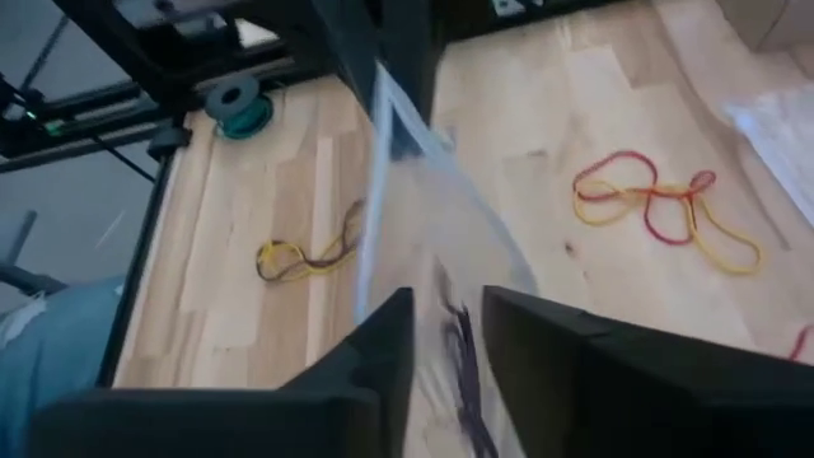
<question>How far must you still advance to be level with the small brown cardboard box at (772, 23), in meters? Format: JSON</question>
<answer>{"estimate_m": 0.282}</answer>
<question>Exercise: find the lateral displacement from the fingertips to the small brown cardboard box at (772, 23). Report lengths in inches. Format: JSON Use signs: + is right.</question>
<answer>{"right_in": 11.4}</answer>
